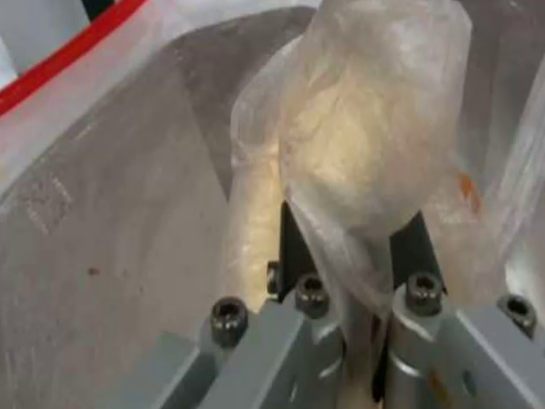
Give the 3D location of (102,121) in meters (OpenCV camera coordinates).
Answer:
(-0.087, -0.032, 0.222)

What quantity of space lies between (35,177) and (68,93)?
3.4 centimetres

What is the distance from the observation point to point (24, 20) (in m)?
0.728

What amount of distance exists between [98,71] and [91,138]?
27mm

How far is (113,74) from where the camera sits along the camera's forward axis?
21.7cm

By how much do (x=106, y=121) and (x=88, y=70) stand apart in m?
0.022

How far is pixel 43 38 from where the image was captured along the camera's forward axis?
2.519ft

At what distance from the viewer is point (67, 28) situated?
0.823m

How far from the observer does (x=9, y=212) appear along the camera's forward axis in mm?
208

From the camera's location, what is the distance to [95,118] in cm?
22.0

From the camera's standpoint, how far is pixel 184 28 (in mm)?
228

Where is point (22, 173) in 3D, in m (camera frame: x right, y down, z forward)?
(-0.117, -0.011, 0.207)

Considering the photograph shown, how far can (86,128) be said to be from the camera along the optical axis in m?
0.219

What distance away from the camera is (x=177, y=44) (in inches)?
9.03

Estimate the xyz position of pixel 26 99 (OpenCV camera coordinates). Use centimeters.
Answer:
(-10.9, -3.5, 19.4)
